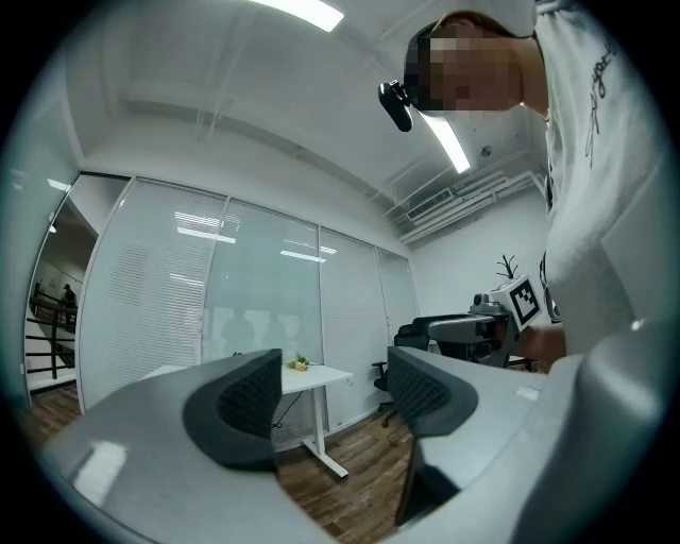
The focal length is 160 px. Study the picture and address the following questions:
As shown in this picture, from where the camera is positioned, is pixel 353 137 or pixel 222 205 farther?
pixel 353 137

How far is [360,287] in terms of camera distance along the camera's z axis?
6.897 ft

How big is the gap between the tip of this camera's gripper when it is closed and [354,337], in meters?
1.82

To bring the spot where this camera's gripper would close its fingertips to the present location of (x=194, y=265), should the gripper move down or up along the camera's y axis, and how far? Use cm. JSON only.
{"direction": "up", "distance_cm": 8.3}

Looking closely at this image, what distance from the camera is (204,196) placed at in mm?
1196

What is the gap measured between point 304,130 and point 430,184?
2.41 metres

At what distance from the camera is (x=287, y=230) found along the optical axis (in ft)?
5.51

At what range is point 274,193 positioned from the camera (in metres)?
1.71

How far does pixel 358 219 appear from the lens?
2584mm

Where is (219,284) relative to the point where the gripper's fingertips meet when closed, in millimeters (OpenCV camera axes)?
(-1004, 72, 998)

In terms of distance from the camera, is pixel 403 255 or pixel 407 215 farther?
pixel 403 255

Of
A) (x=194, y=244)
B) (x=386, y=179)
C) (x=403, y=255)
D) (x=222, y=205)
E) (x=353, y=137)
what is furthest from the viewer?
(x=403, y=255)

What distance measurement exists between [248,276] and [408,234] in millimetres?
2973

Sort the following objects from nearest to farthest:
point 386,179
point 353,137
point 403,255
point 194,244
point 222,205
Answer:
point 194,244, point 222,205, point 353,137, point 386,179, point 403,255

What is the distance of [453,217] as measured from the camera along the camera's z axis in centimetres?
244.4

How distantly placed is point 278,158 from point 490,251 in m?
3.69

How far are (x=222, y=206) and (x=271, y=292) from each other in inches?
39.04

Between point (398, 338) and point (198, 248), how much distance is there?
8.281 feet

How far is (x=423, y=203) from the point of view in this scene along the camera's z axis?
2.55 metres

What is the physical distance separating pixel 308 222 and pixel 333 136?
128.4 centimetres

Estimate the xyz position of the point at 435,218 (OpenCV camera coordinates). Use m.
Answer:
(1.699, -0.923, 2.597)

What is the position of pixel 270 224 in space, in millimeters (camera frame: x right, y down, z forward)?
(-757, -468, 1573)

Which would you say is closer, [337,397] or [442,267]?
[337,397]

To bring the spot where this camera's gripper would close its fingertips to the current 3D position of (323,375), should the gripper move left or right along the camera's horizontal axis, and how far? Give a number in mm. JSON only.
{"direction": "left", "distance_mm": 127}

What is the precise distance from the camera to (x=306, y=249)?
175.9 cm

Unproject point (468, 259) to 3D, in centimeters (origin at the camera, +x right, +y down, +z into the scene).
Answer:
(228.2, -16.4, 244.5)

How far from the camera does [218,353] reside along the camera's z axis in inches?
37.04
